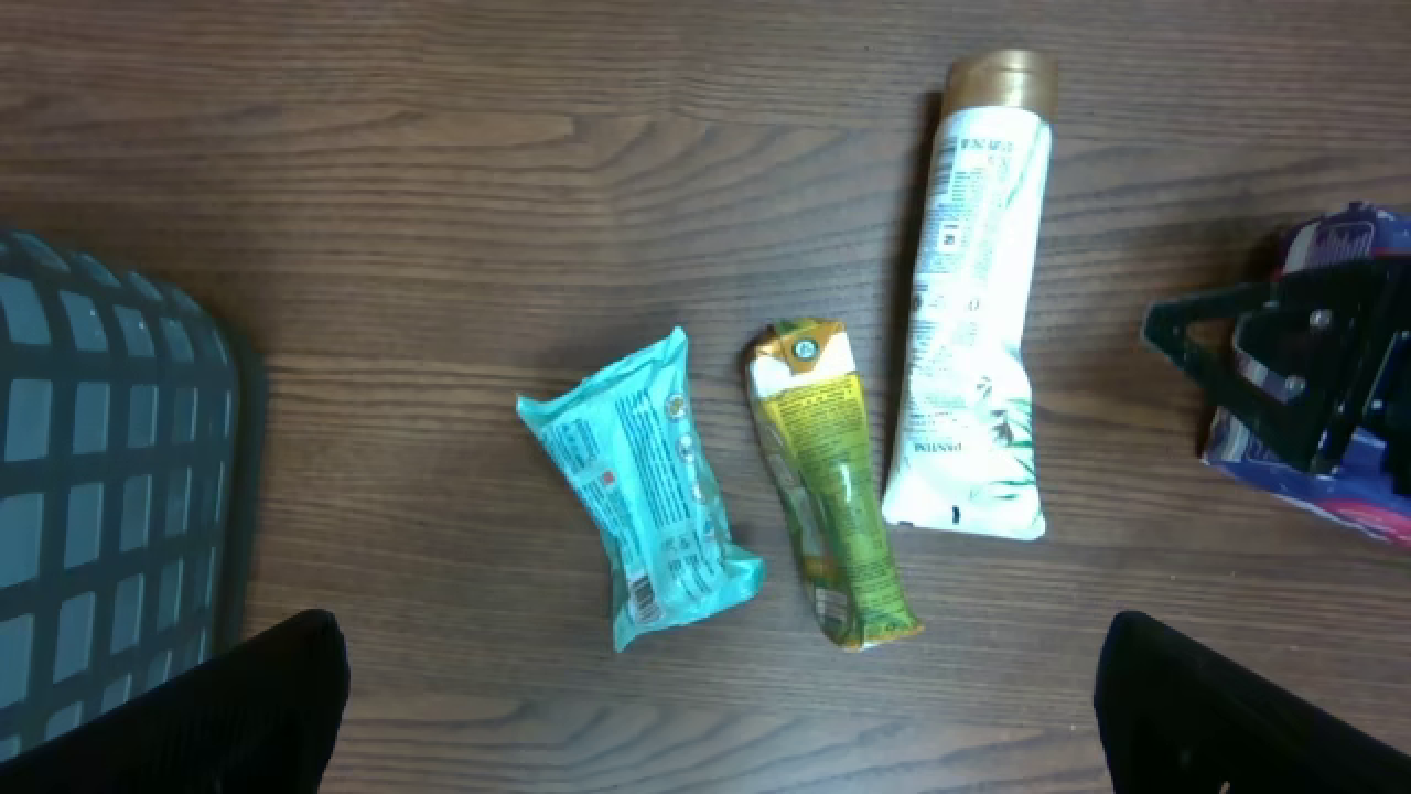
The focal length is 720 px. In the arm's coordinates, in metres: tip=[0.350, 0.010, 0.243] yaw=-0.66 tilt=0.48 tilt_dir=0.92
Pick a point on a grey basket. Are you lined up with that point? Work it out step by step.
Grey basket: pixel (128, 417)
Where the gripper would land: (709, 488)
Gap right in the picture ≈ -0.201 m
Gap up in the picture ≈ 0.029 m
Picture right, in the arm's axes = (cos(yaw), sin(yaw)) = (cos(-0.66), sin(-0.66)) = (0.790, -0.613)
Picture up, in the arm's axes = (-sin(yaw), cos(yaw)) = (0.613, 0.790)
Move = gap right · picture right + gap up · picture up = -0.201 · (0.790, -0.613) + 0.029 · (0.613, 0.790) = (-0.141, 0.146) m
Goal = tip + move = (0.350, 0.010) + (-0.141, 0.146) = (0.209, 0.156) m
Distance to move = √((-0.141)² + 0.146²) = 0.203 m
Lined up (within 0.02 m)? 0.203 ≥ 0.02, so no
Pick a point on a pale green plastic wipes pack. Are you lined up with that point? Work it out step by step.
Pale green plastic wipes pack: pixel (614, 431)
Where the gripper would land: (709, 488)
Gap right in the picture ≈ -0.043 m
Gap up in the picture ≈ 0.024 m
Picture right, in the arm's axes = (cos(yaw), sin(yaw)) = (cos(-0.66), sin(-0.66)) = (0.790, -0.613)
Picture up, in the arm's axes = (-sin(yaw), cos(yaw)) = (0.613, 0.790)
Move = gap right · picture right + gap up · picture up = -0.043 · (0.790, -0.613) + 0.024 · (0.613, 0.790) = (-0.019, 0.045) m
Goal = tip + move = (0.350, 0.010) + (-0.019, 0.045) = (0.331, 0.055) m
Distance to move = √((-0.019)² + 0.045²) = 0.049 m
Lined up (within 0.02 m)? 0.049 ≥ 0.02, so no
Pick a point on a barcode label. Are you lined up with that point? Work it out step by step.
Barcode label: pixel (644, 596)
Where the gripper would land: (709, 488)
Gap right in the picture ≈ -0.028 m
Gap up in the picture ≈ -0.050 m
Picture right, in the arm's axes = (cos(yaw), sin(yaw)) = (cos(-0.66), sin(-0.66)) = (0.790, -0.613)
Picture up, in the arm's axes = (-sin(yaw), cos(yaw)) = (0.613, 0.790)
Move = gap right · picture right + gap up · picture up = -0.028 · (0.790, -0.613) + (-0.050) · (0.613, 0.790) = (-0.053, -0.022) m
Goal = tip + move = (0.350, 0.010) + (-0.053, -0.022) = (0.297, -0.012) m
Distance to move = √((-0.053)² + (-0.022)²) = 0.057 m
Lined up (within 0.02 m)? 0.057 ≥ 0.02, so no
